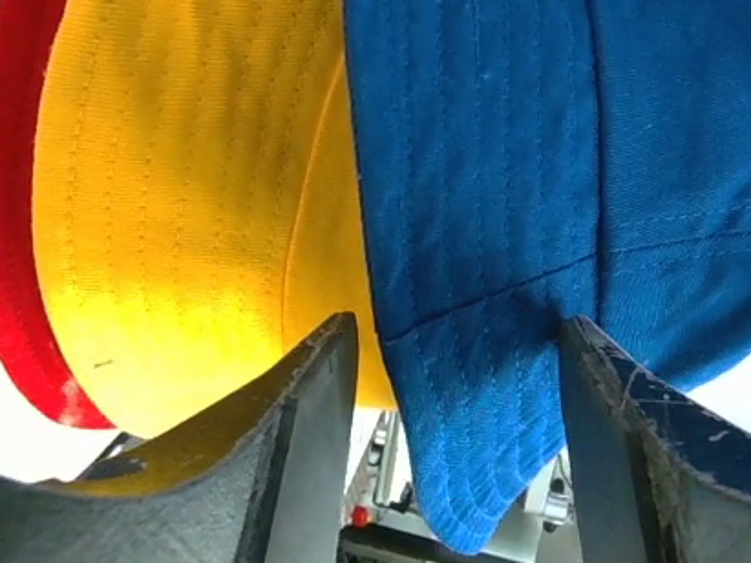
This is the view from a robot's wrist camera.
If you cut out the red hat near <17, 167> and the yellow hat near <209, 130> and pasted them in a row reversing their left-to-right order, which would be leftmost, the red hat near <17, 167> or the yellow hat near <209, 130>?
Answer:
the yellow hat
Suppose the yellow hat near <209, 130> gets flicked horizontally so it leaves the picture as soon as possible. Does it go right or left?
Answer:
left
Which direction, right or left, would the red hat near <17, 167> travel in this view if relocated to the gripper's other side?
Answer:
right
